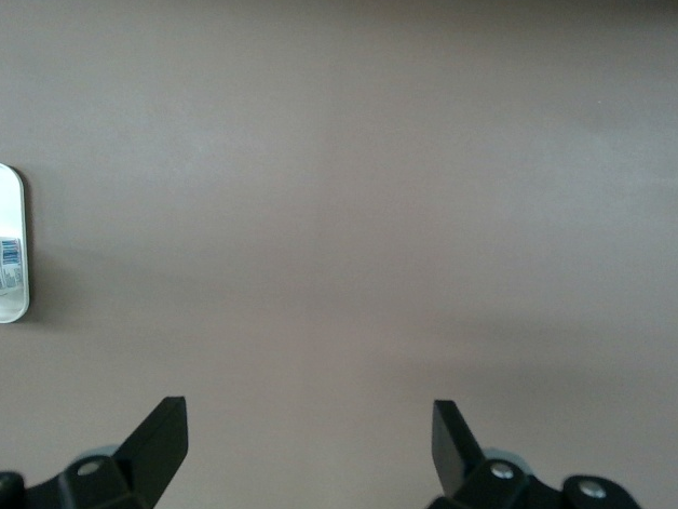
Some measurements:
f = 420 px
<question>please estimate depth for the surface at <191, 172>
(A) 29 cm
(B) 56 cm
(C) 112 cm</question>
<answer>B</answer>
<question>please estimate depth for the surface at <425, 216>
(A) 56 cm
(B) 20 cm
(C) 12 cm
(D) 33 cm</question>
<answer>A</answer>
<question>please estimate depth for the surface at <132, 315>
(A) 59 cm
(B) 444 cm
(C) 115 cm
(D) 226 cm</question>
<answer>A</answer>
